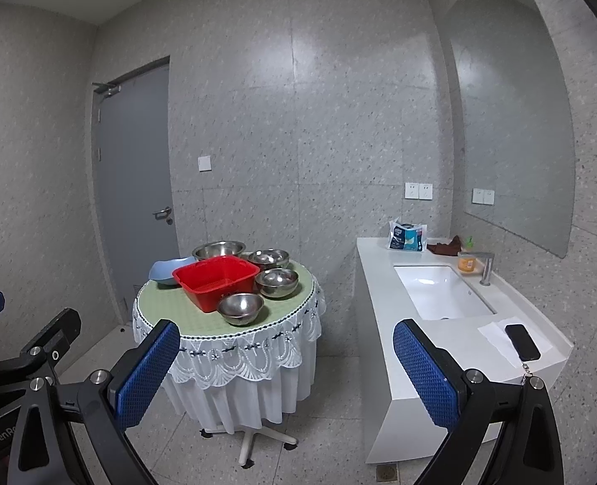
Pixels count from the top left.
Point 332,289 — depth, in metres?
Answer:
1.54
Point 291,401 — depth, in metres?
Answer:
0.69
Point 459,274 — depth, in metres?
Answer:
1.01
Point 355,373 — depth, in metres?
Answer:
1.49
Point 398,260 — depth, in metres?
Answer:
1.17
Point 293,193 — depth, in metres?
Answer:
1.44
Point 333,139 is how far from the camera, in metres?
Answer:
1.34
